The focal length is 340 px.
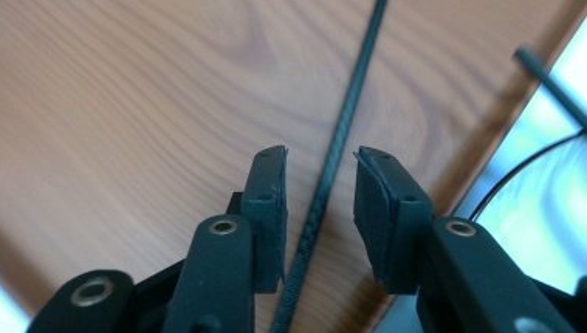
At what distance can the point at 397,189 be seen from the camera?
3.07 inches

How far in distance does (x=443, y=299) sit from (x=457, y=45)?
12.1 centimetres

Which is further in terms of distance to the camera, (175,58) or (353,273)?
(175,58)

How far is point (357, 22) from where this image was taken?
14.8cm

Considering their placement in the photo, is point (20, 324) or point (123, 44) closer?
point (20, 324)

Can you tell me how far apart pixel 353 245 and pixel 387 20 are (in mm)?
99

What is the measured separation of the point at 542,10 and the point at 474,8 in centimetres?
3.3

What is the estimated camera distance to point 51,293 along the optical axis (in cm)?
11.1

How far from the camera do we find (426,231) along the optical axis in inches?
2.92

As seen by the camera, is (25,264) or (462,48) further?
(462,48)

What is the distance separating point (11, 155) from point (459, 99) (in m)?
0.18

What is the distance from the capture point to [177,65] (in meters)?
0.14

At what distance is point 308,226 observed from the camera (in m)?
0.12

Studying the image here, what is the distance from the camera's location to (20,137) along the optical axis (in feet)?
0.41

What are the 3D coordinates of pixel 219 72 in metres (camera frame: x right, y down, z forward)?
(-0.031, -0.039, 0.138)

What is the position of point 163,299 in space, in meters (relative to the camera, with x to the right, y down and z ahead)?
(-0.025, 0.026, 0.066)

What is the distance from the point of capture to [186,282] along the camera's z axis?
0.06m

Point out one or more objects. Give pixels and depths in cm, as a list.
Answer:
- tray [118, 116]: 13.0 cm
- stick [343, 132]: 13.2 cm
